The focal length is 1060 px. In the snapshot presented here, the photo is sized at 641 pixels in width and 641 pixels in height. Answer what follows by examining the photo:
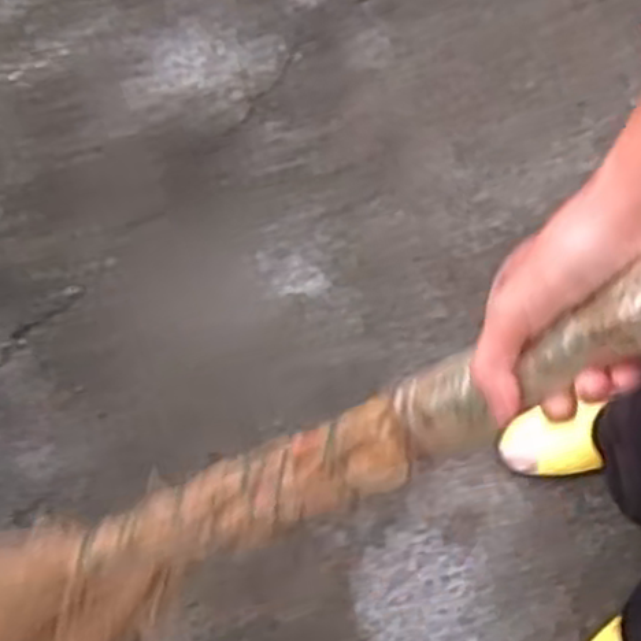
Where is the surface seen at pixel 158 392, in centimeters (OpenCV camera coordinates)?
(-19.4, 8.8, 127.0)

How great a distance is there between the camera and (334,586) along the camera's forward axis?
1.186 meters

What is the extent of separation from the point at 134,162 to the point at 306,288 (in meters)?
0.270

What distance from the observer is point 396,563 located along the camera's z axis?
1192 millimetres

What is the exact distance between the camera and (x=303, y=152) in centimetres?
136.5

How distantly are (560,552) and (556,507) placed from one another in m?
0.053

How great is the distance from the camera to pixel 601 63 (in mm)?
1396

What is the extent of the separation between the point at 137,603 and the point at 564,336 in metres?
0.489

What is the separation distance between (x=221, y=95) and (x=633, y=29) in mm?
536

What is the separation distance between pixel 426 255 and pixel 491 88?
247 mm

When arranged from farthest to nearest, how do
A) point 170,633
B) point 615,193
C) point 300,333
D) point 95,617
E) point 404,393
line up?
1. point 300,333
2. point 170,633
3. point 95,617
4. point 404,393
5. point 615,193

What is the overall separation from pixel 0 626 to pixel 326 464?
0.453m

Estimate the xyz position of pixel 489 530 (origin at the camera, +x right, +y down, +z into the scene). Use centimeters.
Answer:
(19.6, 24.3, 119.9)

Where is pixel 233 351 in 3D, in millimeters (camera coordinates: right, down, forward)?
(-105, 39, 1287)

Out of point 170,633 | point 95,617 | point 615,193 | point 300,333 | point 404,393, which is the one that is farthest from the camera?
point 300,333

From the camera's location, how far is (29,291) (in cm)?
131.6

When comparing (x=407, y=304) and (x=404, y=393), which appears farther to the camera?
(x=407, y=304)

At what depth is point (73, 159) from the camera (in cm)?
135.9

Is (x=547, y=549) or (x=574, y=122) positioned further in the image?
(x=574, y=122)

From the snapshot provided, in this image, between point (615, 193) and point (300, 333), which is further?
point (300, 333)

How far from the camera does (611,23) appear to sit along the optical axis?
141.0 centimetres

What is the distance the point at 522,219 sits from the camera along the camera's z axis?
4.357 ft

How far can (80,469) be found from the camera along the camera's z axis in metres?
1.249
